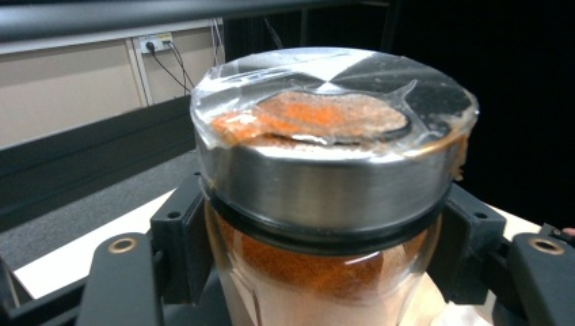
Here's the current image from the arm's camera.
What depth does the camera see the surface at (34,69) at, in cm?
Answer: 121 cm
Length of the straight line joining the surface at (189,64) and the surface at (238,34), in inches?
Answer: 19 in
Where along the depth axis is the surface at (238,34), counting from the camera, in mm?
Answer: 1361 mm
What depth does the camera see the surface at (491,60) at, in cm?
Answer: 78 cm
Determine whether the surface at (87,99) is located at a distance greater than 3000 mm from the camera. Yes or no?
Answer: No
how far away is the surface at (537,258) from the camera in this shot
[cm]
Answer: 6 cm
